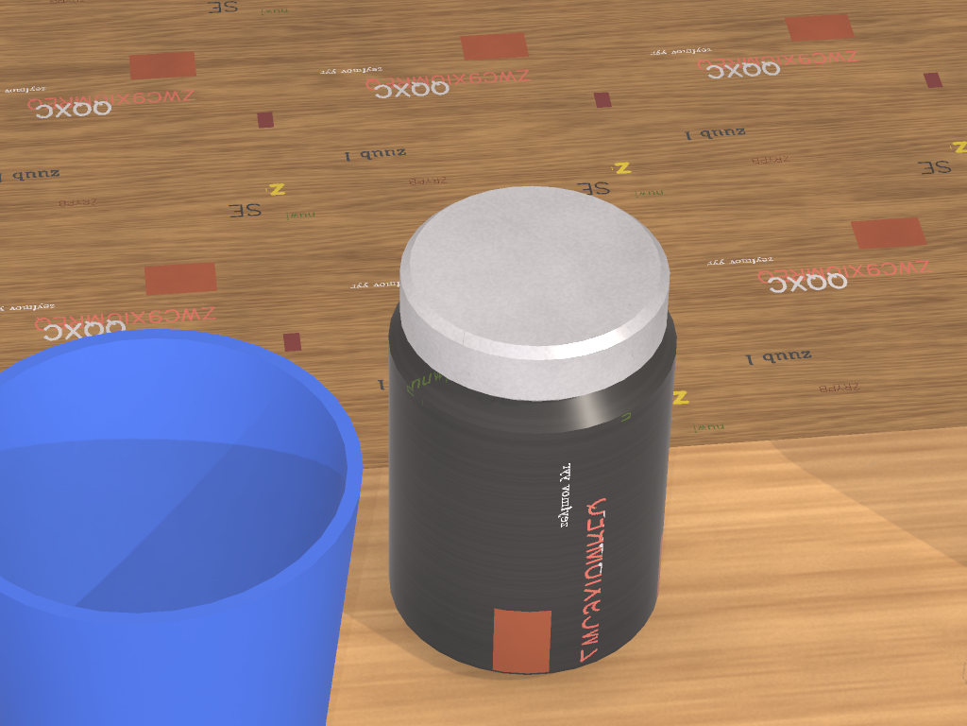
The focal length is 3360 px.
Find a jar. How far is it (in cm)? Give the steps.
Position in the image: (529, 429)
Edges: (532, 186), (532, 674)
Size in the image = 674 - 186 = 488 px
True size: about 10.8 cm
Depth = focal length * true size / size in the image = 3360 * 10.8 / 488 = 74.4 cm
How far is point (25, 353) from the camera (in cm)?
200.2
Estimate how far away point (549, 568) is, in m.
0.72
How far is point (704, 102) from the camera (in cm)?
220.0
